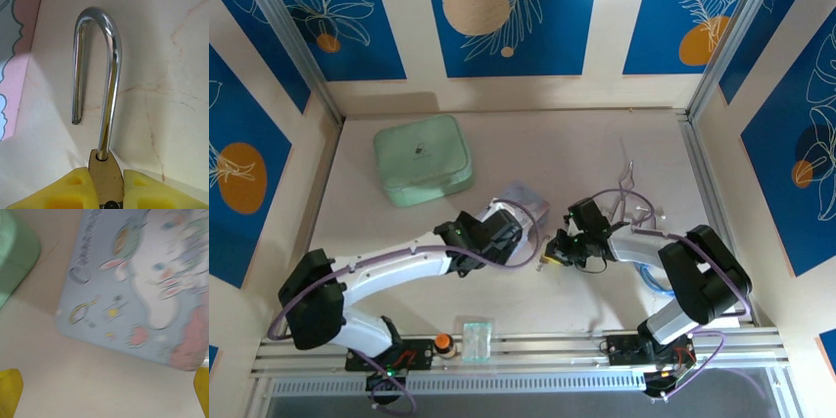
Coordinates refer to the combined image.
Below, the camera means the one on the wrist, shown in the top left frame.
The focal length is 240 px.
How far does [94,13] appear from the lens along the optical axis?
7.2 cm

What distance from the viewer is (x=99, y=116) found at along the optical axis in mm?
99

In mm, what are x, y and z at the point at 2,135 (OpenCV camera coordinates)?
(-63, 19, 149)

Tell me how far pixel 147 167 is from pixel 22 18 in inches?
2.97

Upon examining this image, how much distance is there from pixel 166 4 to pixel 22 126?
11.8 cm

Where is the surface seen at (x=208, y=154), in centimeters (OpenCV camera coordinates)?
(3.1, 1.5, 7.3)

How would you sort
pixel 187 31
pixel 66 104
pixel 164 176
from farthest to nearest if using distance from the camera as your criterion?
pixel 66 104
pixel 164 176
pixel 187 31

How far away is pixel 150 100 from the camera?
79 mm

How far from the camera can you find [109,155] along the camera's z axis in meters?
0.096

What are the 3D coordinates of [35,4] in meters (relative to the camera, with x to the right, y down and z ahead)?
(-0.027, -0.040, 0.094)

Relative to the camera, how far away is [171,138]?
79 millimetres

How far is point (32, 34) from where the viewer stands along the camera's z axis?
0.348 ft

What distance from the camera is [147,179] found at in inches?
3.31

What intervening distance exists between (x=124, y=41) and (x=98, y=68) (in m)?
0.016

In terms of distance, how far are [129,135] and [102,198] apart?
0.025 m

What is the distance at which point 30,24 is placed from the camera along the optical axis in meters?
0.100

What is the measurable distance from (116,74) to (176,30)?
22 mm

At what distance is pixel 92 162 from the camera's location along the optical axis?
9.2 cm

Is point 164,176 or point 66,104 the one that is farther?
point 66,104

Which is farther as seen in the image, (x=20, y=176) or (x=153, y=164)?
(x=20, y=176)

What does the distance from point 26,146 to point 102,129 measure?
0.288ft

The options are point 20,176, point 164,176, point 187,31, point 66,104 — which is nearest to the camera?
point 187,31

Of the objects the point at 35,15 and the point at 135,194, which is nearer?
the point at 135,194
